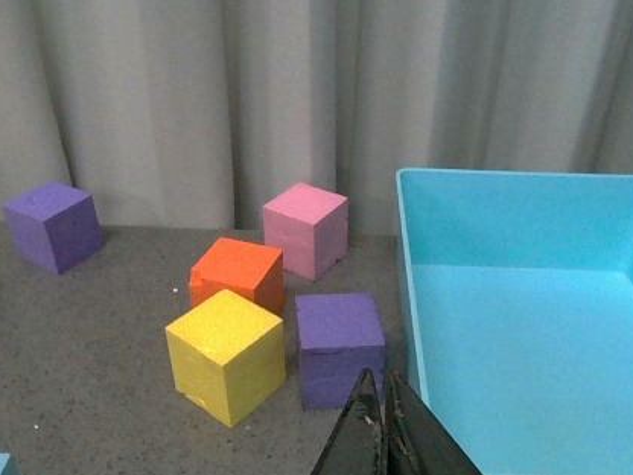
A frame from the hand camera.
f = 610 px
Prompt: Is it more than 1.2m from the camera to the spot at x=580, y=326? (yes/no)
Response: No.

Prompt: depth of the spot at x=44, y=216
Report lengths in m.
Response: 0.552m.

Prompt: Which of the spot at x=423, y=433 and the spot at x=449, y=99 is at the greater distance from the camera?
Response: The spot at x=449, y=99.

Prompt: camera to the spot at x=198, y=226 distance pls
Report lengths in m.
Response: 0.657m.

Prompt: How far into the scene is the spot at x=291, y=93, counting from the camera (m)?
Response: 0.581m.

